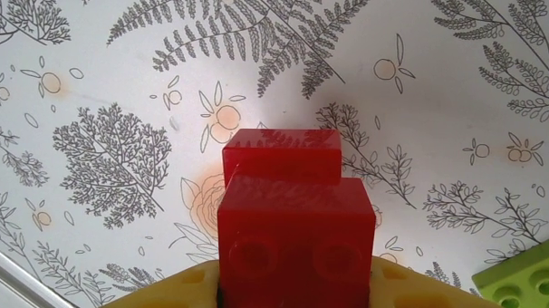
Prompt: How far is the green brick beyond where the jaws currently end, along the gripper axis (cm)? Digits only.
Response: 3.8

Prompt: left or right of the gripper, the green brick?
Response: right

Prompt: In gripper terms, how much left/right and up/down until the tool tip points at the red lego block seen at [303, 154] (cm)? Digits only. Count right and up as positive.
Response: +0.3, +3.0

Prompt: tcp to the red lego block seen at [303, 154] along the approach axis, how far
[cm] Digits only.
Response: 1.3

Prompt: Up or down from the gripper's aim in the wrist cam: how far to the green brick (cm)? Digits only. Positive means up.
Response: -4.4

